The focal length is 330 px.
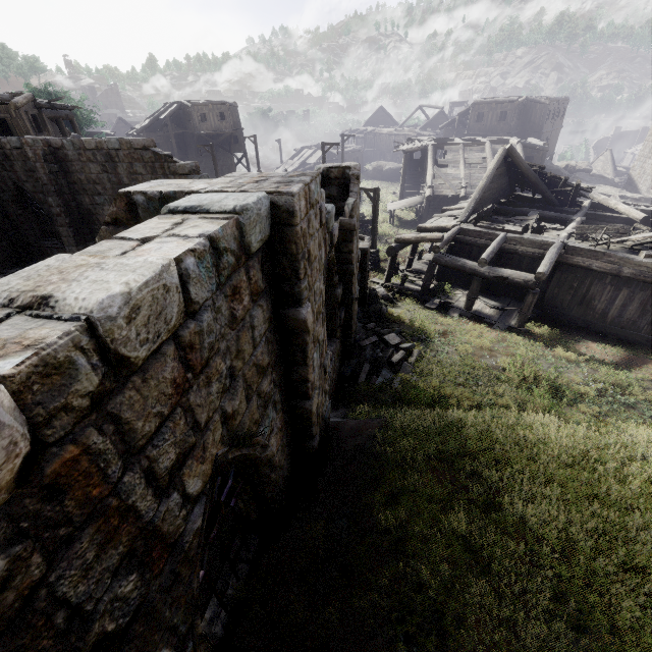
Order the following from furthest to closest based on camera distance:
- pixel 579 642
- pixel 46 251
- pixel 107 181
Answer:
pixel 46 251 → pixel 107 181 → pixel 579 642

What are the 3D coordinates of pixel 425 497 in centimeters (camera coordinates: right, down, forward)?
(132, 228, 432)

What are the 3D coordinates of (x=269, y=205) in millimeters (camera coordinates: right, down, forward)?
(-582, -1243, 3355)

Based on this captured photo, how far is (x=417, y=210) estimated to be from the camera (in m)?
29.8

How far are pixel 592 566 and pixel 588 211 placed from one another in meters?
20.8

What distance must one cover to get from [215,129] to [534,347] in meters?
42.5

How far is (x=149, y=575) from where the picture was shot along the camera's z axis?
7.00ft

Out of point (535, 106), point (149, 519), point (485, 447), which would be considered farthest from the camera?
point (535, 106)

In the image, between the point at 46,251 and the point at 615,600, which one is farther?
the point at 46,251

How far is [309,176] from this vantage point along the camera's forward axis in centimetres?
404

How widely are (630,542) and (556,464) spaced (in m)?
1.07

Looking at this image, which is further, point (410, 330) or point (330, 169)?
point (410, 330)

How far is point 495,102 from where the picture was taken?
34000 mm

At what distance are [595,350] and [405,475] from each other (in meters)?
12.8

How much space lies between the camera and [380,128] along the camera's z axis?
176ft

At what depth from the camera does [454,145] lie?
2820 centimetres

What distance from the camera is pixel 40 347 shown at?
133 cm

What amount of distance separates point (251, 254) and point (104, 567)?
246 centimetres

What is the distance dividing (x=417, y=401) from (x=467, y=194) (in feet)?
72.6

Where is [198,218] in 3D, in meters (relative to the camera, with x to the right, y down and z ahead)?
(-1.11, -0.93, 2.83)

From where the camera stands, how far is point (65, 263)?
1973 millimetres

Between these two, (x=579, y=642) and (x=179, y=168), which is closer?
(x=579, y=642)

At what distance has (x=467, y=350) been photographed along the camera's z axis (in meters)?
12.5
